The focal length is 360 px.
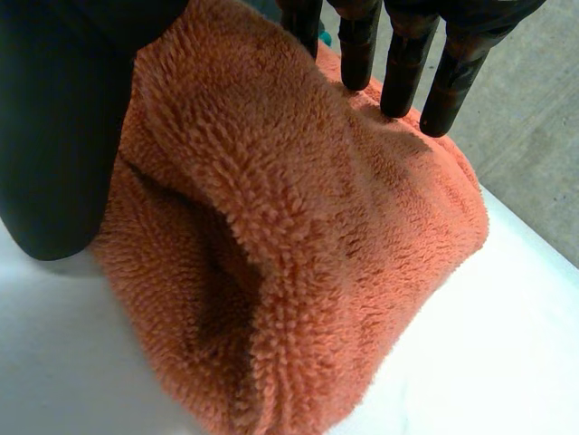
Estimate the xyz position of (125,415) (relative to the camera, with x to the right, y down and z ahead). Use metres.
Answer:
(-0.036, 0.045, 0.078)

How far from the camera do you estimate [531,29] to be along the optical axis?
1.884 feet

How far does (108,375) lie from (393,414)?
91mm

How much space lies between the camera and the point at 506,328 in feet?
0.721

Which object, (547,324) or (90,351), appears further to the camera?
(547,324)

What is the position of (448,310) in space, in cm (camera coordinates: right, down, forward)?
(9.0, 5.3, 19.6)

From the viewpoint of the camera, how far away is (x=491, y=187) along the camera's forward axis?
0.619 m

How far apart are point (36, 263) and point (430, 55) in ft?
2.472

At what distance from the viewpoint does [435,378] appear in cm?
14.7

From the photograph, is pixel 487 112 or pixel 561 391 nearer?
pixel 561 391

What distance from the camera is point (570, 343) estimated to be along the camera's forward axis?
26.4 cm

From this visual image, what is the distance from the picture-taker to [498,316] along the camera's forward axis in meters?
0.227

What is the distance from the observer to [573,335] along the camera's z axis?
27.8 cm

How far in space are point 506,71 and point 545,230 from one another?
0.275 m

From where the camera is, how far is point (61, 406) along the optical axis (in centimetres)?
7.4

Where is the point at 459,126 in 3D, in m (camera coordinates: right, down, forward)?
(0.318, -0.162, 0.653)

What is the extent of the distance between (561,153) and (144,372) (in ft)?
2.209

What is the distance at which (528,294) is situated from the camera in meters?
0.294

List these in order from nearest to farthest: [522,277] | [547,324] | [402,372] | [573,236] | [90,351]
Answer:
[90,351], [402,372], [547,324], [522,277], [573,236]

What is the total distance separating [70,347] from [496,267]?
1.030 ft

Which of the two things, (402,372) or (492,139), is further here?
(492,139)

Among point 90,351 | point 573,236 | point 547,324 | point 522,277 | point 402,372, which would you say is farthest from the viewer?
point 573,236

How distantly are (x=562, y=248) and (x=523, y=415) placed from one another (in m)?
0.513
